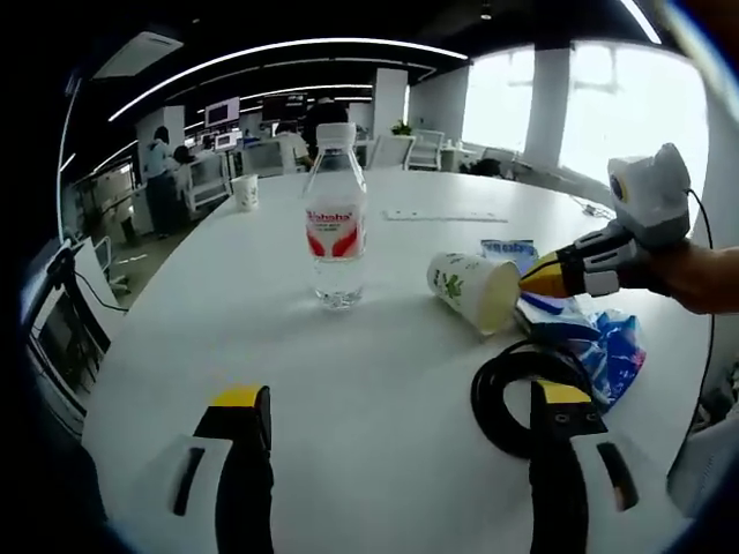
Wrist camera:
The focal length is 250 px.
Question: Of the spot at pixel <415, 218> and the spot at pixel <472, 414>, which is a longer way from the camera?
Answer: The spot at pixel <415, 218>

Question: Of the spot at pixel <392, 337> and the spot at pixel <412, 157>, which is a longer way from the camera?
Answer: The spot at pixel <412, 157>

Question: Of the spot at pixel <402, 345> and the spot at pixel <547, 242>, which is a longer way from the camera?
Answer: The spot at pixel <547, 242>

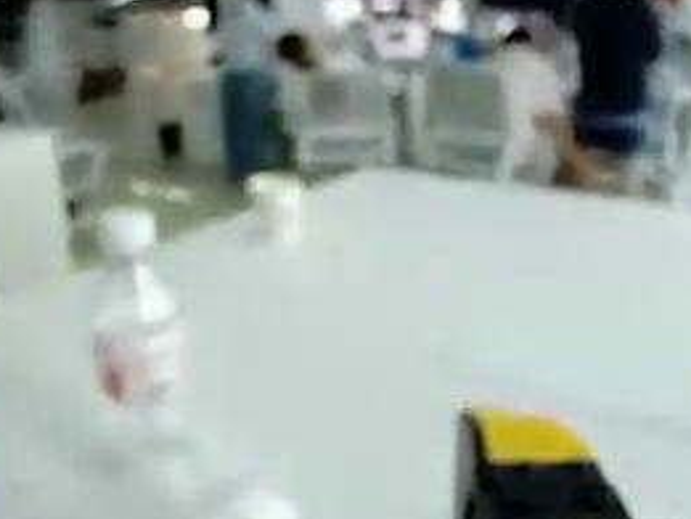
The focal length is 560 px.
Question: Of the spot at pixel <411, 297> and the spot at pixel <623, 1>, which is a longer way from the camera?
Answer: The spot at pixel <623, 1>

Question: Of the spot at pixel <205, 348> and the spot at pixel <316, 104>, which is a longer way from the camera?
Answer: The spot at pixel <316, 104>

Question: Of the spot at pixel <403, 342> and the spot at pixel <279, 51>, which is a longer way from the camera?
Answer: The spot at pixel <279, 51>

